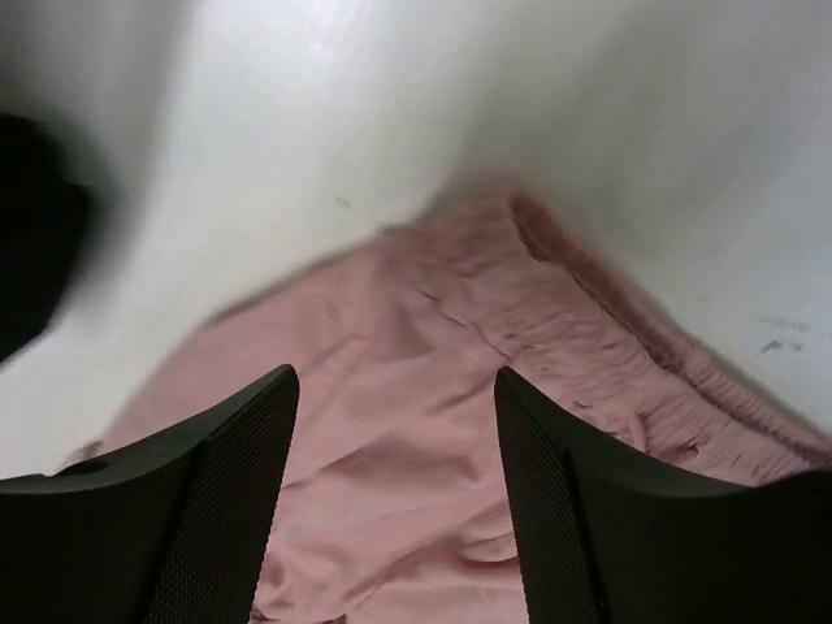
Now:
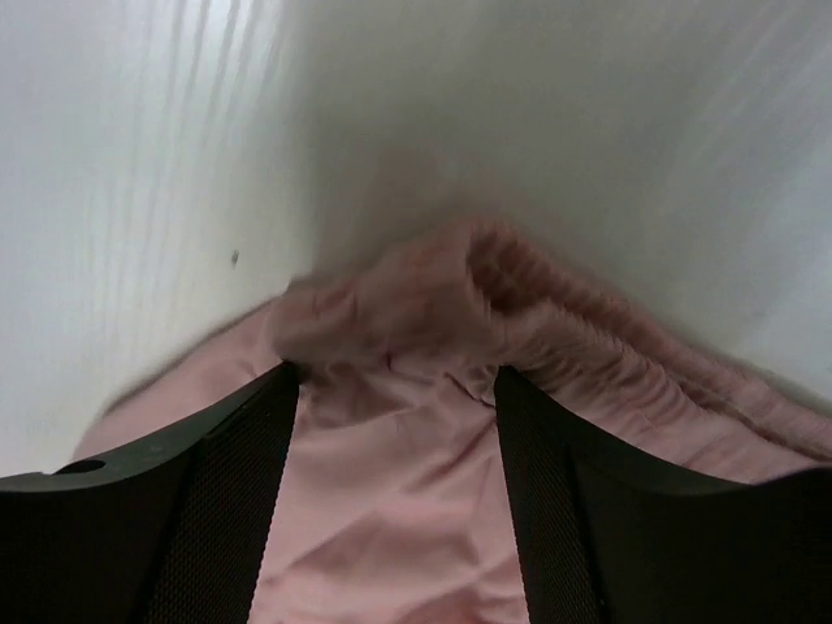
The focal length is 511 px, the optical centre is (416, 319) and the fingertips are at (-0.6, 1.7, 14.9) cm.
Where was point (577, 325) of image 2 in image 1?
[576, 291]
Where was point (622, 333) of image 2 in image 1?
[606, 295]
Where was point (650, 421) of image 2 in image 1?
[623, 377]
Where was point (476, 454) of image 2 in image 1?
[485, 391]
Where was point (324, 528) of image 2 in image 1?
[354, 440]
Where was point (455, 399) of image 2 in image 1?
[476, 344]
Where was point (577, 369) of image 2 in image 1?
[573, 334]
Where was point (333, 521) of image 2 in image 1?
[362, 435]
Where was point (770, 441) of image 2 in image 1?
[710, 403]
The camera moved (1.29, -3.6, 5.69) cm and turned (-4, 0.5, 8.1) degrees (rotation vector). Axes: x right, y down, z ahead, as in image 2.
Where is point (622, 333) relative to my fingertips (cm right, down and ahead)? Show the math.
In image 1: (606, 295)
Lens distortion: small
Without the rotation = (606, 295) rotated by (4, -0.5, -8.1) degrees = (595, 233)
Parallax in y = 233 - 333 = -100 px
Pixels from centre = 233 - 319 = -86 px
Depth = (focal length * move down - pixels from centre * move ahead) / parallax = (511 * (-3.6) - (-86) * 5.69) / (-100) = (-1839.6 - (-489.34)) / (-100) = -1350.26 / (-100) = 13.5 cm
Right of the camera = (x - centre x) * depth / focal length = (622 - 416) * 13.5 / 511 = 5.4 cm
Down from the camera = (y - centre y) * depth / focal length = (333 - 319) * 13.5 / 511 = 0.4 cm
From the fingertips = (right, down, depth) - fingertips = (5.4, 0.4, 13.5) - (-0.6, 1.7, 14.9) = (6.0, -1.3, -1.4) cm
Between the fingers? no
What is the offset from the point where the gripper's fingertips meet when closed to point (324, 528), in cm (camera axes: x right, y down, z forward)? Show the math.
In image 1: (354, 440)
Lens distortion: small
Without the rotation = (354, 440) rotated by (4, -0.5, -8.1) degrees = (365, 411)
Parallax in y = 411 - 528 = -117 px
Pixels from centre = 411 - 319 = 92 px
Depth = (focal length * move down - pixels from centre * move ahead) / parallax = (511 * (-3.6) - 92 * 5.69) / (-117) = (-1839.6 - 523.48) / (-117) = -2363.08 / (-117) = 20.2 cm
Right of the camera = (x - centre x) * depth / focal length = (324 - 416) * 20.2 / 511 = -3.6 cm
Down from the camera = (y - centre y) * depth / focal length = (528 - 319) * 20.2 / 511 = 8.3 cm
From the fingertips = (right, down, depth) - fingertips = (-3.6, 8.3, 20.2) - (-0.6, 1.7, 14.9) = (-3.0, 6.6, 5.3) cm
Between the fingers? no
